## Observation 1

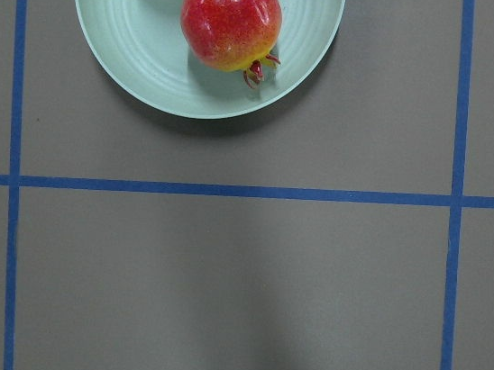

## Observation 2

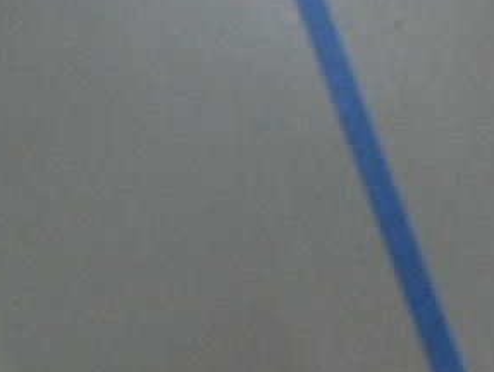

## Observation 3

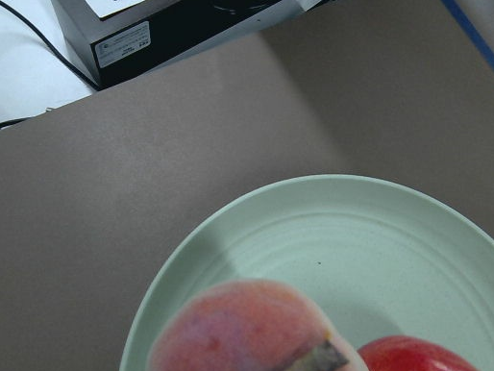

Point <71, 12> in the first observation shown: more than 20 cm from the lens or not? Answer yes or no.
yes

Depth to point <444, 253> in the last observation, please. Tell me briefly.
Maybe 25.7 cm.

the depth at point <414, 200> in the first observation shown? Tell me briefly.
36.7 cm.

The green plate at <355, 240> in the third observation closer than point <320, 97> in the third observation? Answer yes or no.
yes

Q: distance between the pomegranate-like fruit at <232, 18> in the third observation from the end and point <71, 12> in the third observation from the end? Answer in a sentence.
It comes to 17.6 cm.

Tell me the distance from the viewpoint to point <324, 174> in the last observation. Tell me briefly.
Roughly 28.2 cm.

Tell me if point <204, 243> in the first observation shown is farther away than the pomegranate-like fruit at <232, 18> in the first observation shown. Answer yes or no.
yes

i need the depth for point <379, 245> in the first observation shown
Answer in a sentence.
The depth is 37.3 cm.

